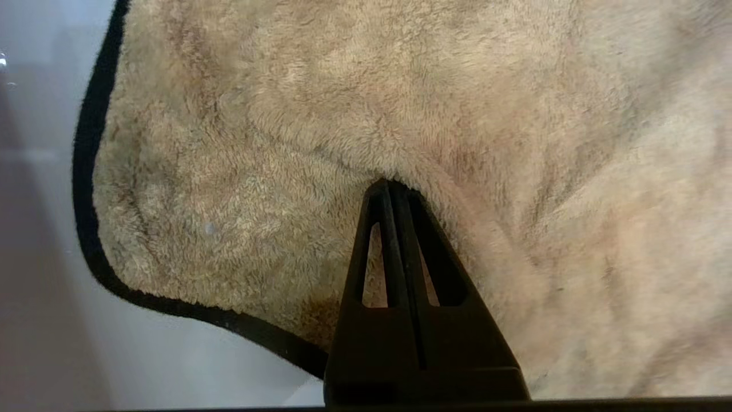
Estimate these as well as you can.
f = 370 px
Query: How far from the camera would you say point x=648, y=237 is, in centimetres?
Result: ~15.5 centimetres
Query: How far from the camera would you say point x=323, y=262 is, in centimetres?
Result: ~13.7 centimetres
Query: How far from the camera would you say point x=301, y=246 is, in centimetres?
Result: ~13.6 centimetres
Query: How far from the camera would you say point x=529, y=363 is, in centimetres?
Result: ~15.1 centimetres
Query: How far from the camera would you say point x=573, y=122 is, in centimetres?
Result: ~14.9 centimetres
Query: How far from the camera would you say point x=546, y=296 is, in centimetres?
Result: ~15.4 centimetres
